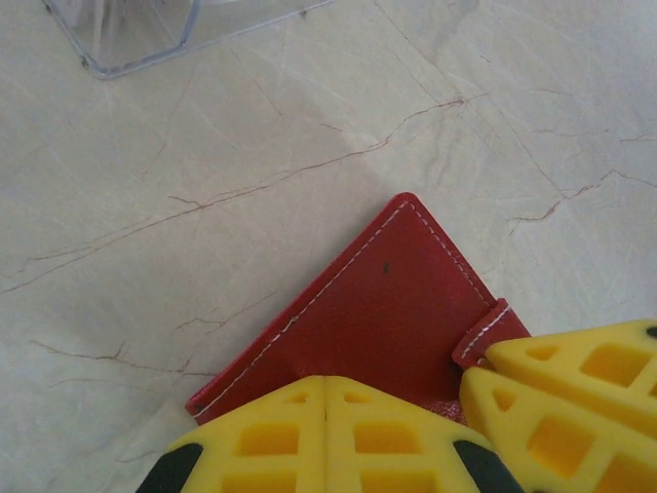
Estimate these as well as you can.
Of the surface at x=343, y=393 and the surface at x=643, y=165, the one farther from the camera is the surface at x=643, y=165.
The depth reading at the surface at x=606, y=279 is 6.3 inches.
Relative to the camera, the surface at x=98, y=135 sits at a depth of 3.7 inches.
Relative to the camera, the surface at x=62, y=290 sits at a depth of 3.4 inches.
